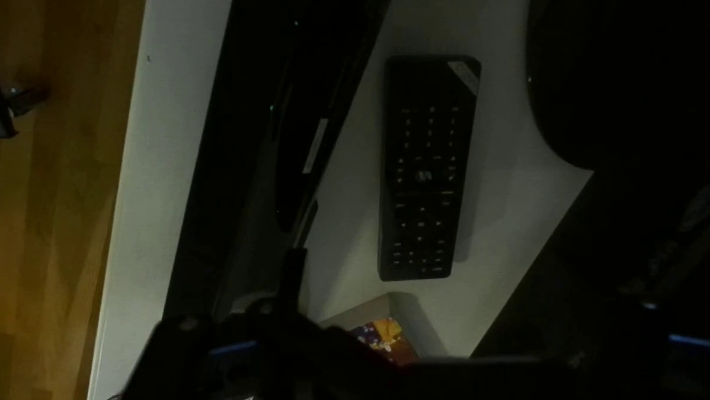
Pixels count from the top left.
**Question:** Estimate the camera's range to the white stand at pixel <162, 78>.
a) 109 millimeters
b) 166 millimeters
c) 252 millimeters
**Answer:** c)

**Question:** What's the range from the camera to the remote at pixel <425, 167>?
a) 280 millimeters
b) 148 millimeters
c) 79 millimeters
d) 528 millimeters
**Answer:** a)

**Question:** which is nearer, point <528, 177> or point <64, 389>
a) point <64, 389>
b) point <528, 177>
**Answer:** b)

**Question:** How far away does point <43, 349> sit from the point where this was shot?
a) 1153 millimeters
b) 2027 millimeters
**Answer:** a)

